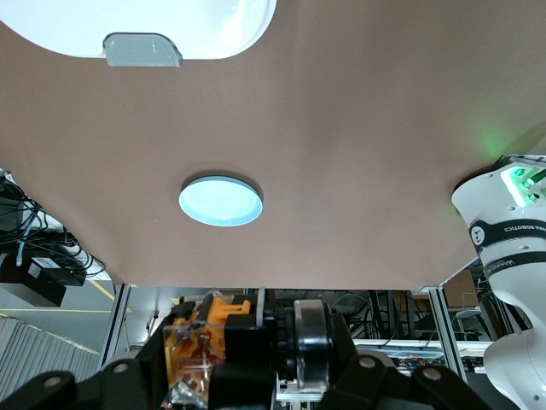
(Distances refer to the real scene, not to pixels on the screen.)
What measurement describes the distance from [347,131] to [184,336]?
1.705ft

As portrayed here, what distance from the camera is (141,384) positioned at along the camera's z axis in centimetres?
10.1

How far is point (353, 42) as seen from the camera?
1.461ft

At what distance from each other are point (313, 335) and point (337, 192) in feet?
2.078

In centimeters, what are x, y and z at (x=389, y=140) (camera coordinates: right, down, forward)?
(21.0, -12.0, 60.2)

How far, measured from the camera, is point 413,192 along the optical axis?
74.1cm

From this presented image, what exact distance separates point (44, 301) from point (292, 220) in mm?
947

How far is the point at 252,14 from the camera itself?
0.274m

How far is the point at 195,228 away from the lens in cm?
88.3

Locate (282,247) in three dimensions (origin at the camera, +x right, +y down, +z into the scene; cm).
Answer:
(2.3, 12.1, 97.6)

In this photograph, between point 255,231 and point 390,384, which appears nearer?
point 390,384

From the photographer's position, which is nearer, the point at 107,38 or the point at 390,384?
the point at 390,384

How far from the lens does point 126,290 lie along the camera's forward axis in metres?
1.250

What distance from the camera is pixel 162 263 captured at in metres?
1.078

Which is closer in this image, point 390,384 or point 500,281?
point 390,384

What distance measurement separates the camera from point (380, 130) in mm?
582

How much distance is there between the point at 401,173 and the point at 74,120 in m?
0.626
